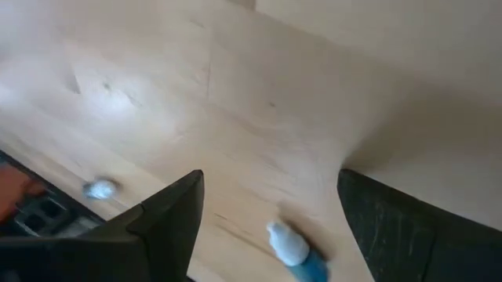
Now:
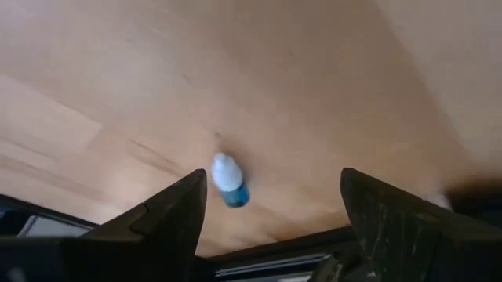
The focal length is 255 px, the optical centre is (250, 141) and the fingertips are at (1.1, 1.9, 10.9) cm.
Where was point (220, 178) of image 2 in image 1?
[278, 248]
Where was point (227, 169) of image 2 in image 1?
[282, 237]
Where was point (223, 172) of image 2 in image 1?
[278, 241]
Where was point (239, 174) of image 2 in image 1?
[301, 245]
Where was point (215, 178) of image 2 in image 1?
[274, 248]
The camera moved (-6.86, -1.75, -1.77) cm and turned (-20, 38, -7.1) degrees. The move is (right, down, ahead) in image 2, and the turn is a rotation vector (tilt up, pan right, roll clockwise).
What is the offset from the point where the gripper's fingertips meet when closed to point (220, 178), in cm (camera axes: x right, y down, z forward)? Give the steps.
In image 1: (278, 248)
Lens distortion: small
With the camera's turn undone = (278, 248) rotated by (20, -38, 7.1) degrees = (86, 151)
Shift in x = 86 - 220 = -134 px
Pixels from centre = 86 - 250 = -164 px
Depth = (focal length × move right - pixels from centre × move ahead) / shift = (255 × (-6.86) - (-164) × (-1.77)) / (-134) = (-1749.3 - 290.28) / (-134) = -2039.58 / (-134) = 15.2 cm
Right of the camera = (x - centre x) × depth / focal length = (220 - 250) × 15.2 / 255 = -1.8 cm
Down from the camera = (y - centre y) × depth / focal length = (178 - 141) × 15.2 / 255 = 2.2 cm
From the fingertips = (right, down, depth) - fingertips = (-1.8, 2.2, 15.2) - (1.1, 1.9, 10.9) = (-2.9, 0.3, 4.3) cm
Would closing now pinch that exact spot? no
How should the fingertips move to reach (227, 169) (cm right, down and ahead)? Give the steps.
In image 1: (282, 237)
Lens distortion: small
With the camera's turn undone = (282, 237) rotated by (20, -38, 7.1) degrees = (92, 140)
Shift in x = 92 - 227 = -135 px
Pixels from centre = 92 - 250 = -158 px
Depth = (focal length × move right - pixels from centre × move ahead) / shift = (255 × (-6.86) - (-158) × (-1.77)) / (-135) = (-1749.3 - 279.66) / (-135) = -2028.96 / (-135) = 15.0 cm
Right of the camera = (x - centre x) × depth / focal length = (227 - 250) × 15.0 / 255 = -1.4 cm
Down from the camera = (y - centre y) × depth / focal length = (169 - 141) × 15.0 / 255 = 1.6 cm
From the fingertips = (right, down, depth) - fingertips = (-1.4, 1.6, 15.0) - (1.1, 1.9, 10.9) = (-2.5, -0.3, 4.1) cm
Would closing now pinch that exact spot? no
